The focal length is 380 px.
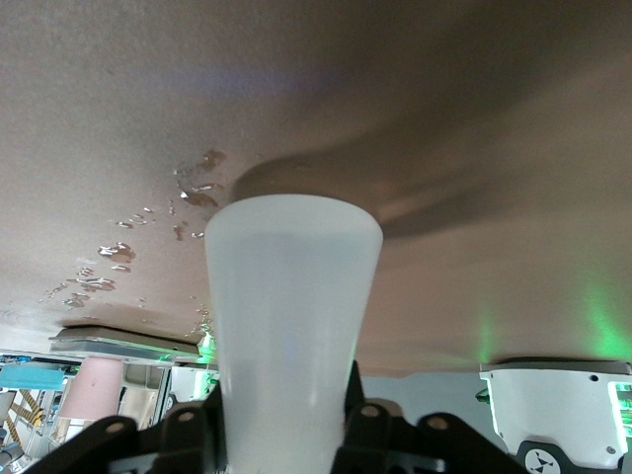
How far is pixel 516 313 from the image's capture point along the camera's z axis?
0.28 meters

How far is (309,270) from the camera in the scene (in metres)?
0.12

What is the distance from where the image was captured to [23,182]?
0.15m

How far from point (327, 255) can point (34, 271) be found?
27.7cm

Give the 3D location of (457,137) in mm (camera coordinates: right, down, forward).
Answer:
(39, -28, 106)

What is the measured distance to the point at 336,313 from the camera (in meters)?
0.12

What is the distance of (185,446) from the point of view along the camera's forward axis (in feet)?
0.32

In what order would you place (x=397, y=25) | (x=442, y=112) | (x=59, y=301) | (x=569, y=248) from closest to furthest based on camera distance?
(x=397, y=25) < (x=442, y=112) < (x=569, y=248) < (x=59, y=301)

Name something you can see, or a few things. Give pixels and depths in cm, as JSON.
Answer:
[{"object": "bottle", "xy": [291, 316], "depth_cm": 11.9}]

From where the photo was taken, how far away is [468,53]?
0.08 meters

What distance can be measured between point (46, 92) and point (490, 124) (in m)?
0.12

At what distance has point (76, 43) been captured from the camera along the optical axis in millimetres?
88

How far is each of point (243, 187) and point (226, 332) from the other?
53 mm

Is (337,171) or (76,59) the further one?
(337,171)

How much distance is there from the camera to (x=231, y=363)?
12.3cm

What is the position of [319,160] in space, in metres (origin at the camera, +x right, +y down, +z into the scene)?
(0.000, -0.025, 0.123)

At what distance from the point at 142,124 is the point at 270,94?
44mm

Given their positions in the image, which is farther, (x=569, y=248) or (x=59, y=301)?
(x=59, y=301)
